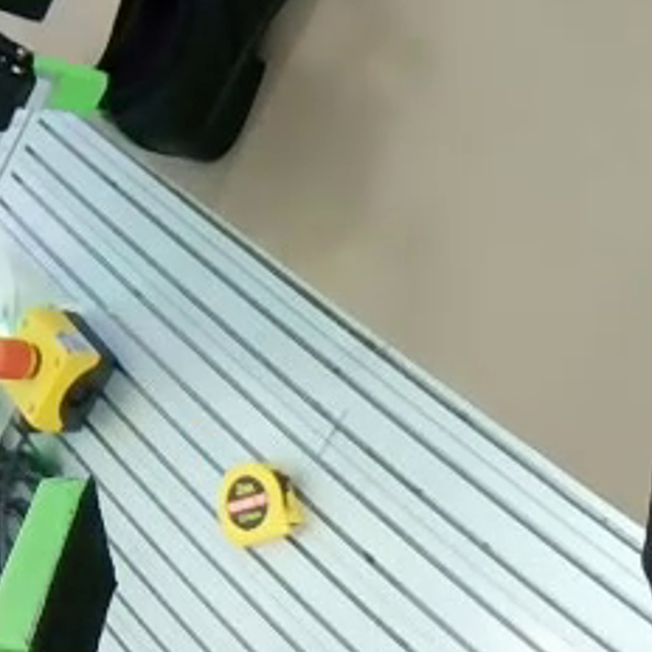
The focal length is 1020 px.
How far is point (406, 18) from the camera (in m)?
0.579
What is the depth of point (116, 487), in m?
0.815
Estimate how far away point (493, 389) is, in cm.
50.3
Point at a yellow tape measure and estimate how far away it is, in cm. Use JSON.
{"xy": [259, 504], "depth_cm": 70.8}
